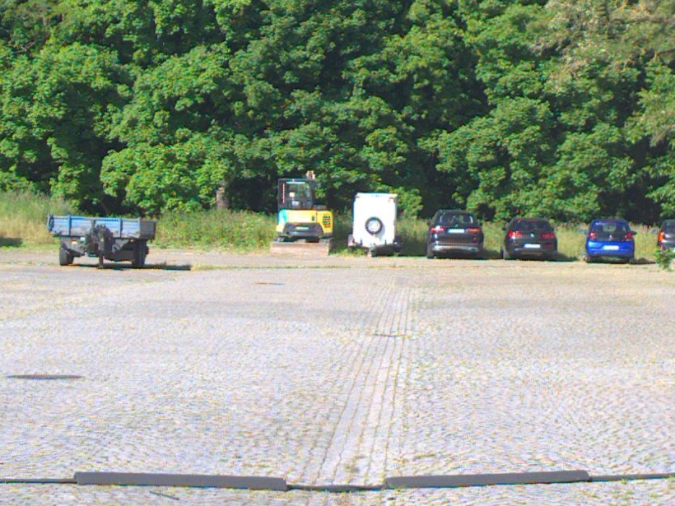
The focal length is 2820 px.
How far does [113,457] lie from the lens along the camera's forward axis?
17498 mm

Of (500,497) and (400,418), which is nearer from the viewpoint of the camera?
(500,497)

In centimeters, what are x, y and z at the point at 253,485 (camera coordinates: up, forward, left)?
(-130, 1591, 47)

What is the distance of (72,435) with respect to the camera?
18.9m

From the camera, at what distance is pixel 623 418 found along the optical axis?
69.9 feet

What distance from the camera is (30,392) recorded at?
23.3 metres

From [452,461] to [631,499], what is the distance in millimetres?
2810

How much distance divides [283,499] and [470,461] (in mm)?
2780

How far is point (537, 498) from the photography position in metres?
15.7

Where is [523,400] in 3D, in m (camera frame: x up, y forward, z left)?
(-1.23, 23.77, -1.57)

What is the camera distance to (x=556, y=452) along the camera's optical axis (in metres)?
18.5

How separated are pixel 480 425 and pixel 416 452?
211 cm

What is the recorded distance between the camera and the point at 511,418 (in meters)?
21.6

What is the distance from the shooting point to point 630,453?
724 inches

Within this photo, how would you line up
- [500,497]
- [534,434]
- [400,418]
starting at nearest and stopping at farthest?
[500,497], [534,434], [400,418]

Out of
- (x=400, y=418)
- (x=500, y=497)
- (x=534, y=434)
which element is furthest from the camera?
(x=400, y=418)

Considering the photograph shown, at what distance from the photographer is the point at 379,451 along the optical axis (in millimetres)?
19141

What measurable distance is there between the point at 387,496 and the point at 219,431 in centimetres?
394

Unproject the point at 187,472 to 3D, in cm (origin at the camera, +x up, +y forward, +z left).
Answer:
(-130, 1680, 89)

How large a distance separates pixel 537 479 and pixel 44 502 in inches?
121

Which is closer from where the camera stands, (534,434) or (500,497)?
(500,497)

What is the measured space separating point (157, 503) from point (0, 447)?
3141 millimetres

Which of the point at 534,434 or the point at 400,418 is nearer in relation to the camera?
the point at 534,434
